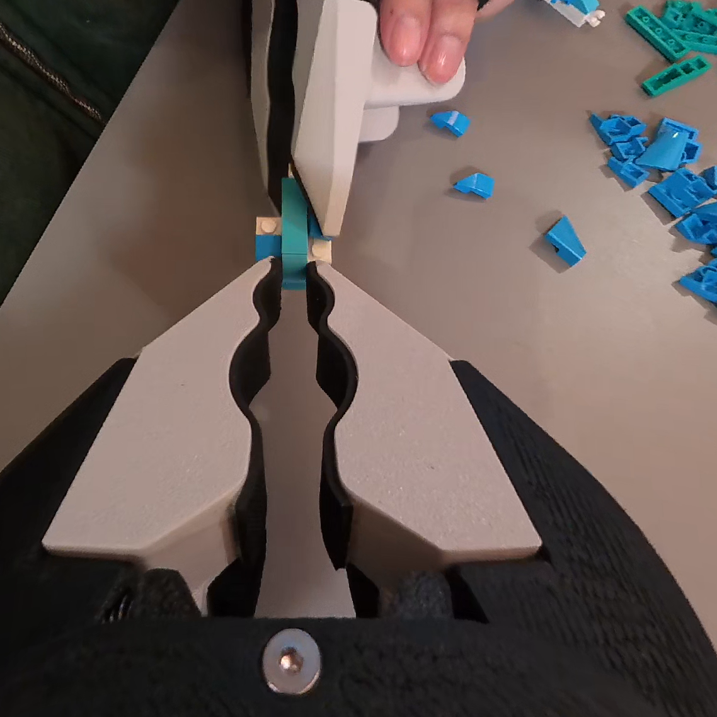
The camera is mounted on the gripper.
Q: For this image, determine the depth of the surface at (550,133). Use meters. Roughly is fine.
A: 0.22 m
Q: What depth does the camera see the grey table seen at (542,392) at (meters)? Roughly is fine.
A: 0.20 m
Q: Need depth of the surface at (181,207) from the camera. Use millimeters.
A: 193 mm
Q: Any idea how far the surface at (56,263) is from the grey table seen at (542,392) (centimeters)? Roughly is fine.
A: 19 cm
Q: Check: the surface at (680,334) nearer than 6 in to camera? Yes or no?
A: No
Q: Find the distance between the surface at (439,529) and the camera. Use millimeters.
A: 71 mm
